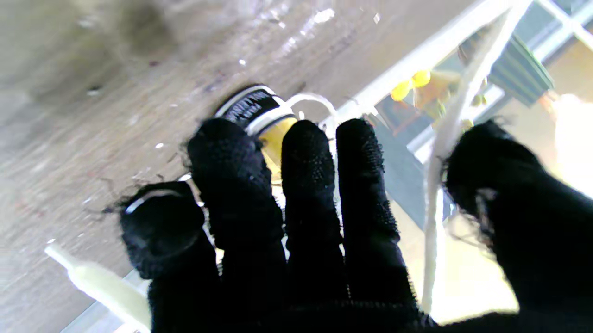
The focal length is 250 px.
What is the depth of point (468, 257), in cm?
48.4
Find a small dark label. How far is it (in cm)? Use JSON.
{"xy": [258, 102], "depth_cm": 17.9}
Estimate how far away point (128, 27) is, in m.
0.08
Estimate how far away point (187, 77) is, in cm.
12.2
